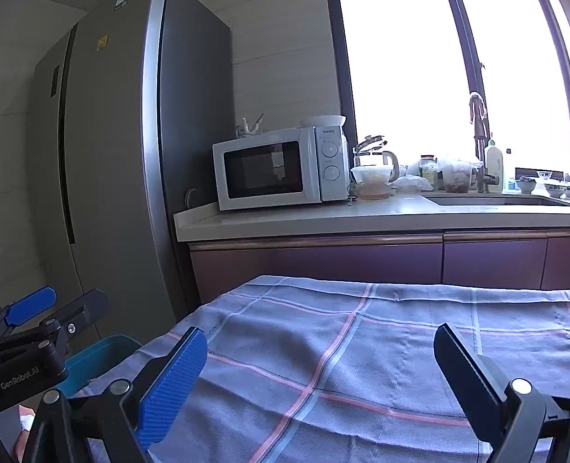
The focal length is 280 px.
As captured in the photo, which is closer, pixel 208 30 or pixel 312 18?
pixel 208 30

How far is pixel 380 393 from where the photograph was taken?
216mm

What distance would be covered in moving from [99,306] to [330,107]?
1.193m

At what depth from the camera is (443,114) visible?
1.087 m

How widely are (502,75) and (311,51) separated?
96.7cm

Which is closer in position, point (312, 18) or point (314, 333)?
point (314, 333)

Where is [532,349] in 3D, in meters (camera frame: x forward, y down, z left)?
(0.199, 0.127, -0.269)

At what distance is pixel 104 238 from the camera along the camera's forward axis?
791 millimetres

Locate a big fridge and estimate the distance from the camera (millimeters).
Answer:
[125, 141], 692 millimeters

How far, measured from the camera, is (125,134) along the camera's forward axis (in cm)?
68.9

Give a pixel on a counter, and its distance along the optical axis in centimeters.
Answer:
(363, 218), 65.7 centimeters

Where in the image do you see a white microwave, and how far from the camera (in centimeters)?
[276,168], 88.8 centimeters

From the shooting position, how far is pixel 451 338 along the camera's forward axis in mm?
85

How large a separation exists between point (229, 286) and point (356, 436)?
0.660m

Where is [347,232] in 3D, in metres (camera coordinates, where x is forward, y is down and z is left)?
(0.675, 0.002, -0.151)

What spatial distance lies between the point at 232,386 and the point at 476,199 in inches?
42.04

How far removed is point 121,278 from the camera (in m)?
0.806

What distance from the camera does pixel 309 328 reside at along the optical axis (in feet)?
1.105

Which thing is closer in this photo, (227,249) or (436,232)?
(436,232)

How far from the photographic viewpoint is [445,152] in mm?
1088
